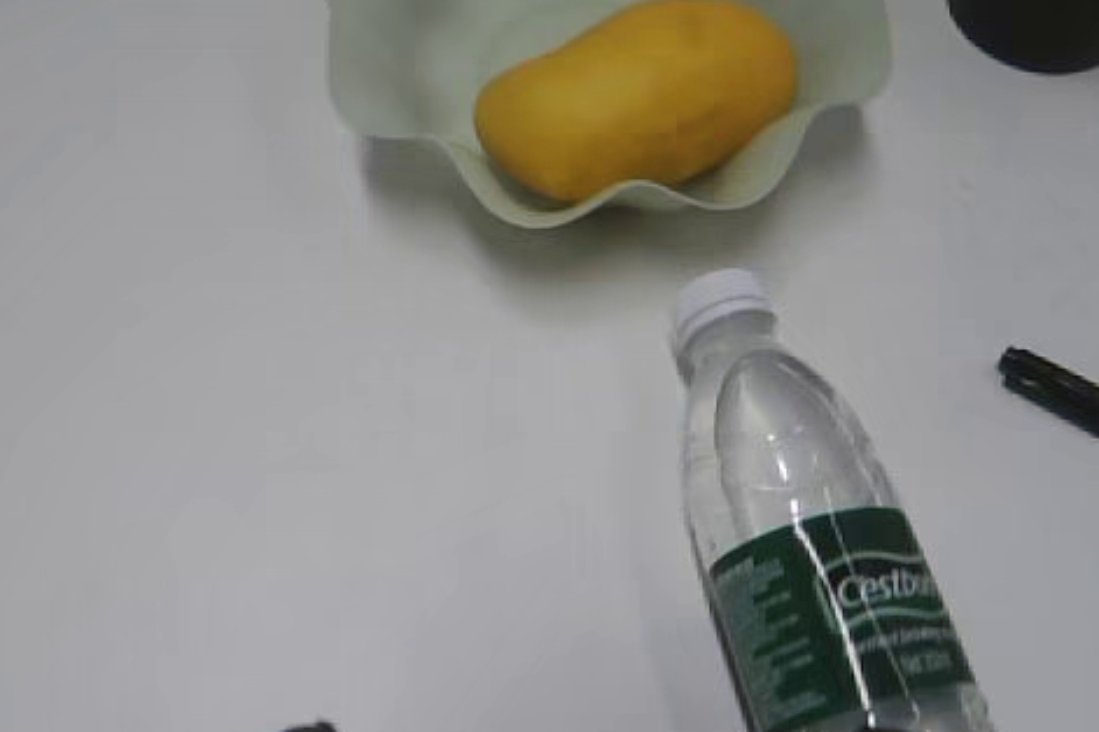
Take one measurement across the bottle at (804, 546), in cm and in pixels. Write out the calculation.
Physical size ≈ 5.9 cm
Edge pixels: (705, 578), (903, 515)
Size in pixels = √((903 - 705)² + (578 - 515)²) = 208 px
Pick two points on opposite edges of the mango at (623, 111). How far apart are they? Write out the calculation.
Physical size ≈ 11.0 cm
Edge pixels: (510, 172), (780, 29)
Size in pixels = √((780 - 510)² + (172 - 29)²) = 306 px
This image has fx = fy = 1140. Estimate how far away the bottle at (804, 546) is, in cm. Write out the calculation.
Depth = focal length × physical size / size in pixels = 1140 × 5.9 / 208 = 32.3 cm
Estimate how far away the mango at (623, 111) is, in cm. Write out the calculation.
Depth = focal length × physical size / size in pixels = 1140 × 11.0 / 306 = 41.0 cm
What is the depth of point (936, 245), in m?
0.430
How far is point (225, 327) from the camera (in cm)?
40.0
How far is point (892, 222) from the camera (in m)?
0.434
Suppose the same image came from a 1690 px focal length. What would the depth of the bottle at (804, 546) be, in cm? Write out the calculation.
Depth = focal length × physical size / size in pixels = 1690 × 5.9 / 208 = 47.9 cm
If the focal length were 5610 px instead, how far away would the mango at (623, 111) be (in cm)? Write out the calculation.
Depth = focal length × physical size / size in pixels = 5610 × 11.0 / 306 = 201.7 cm
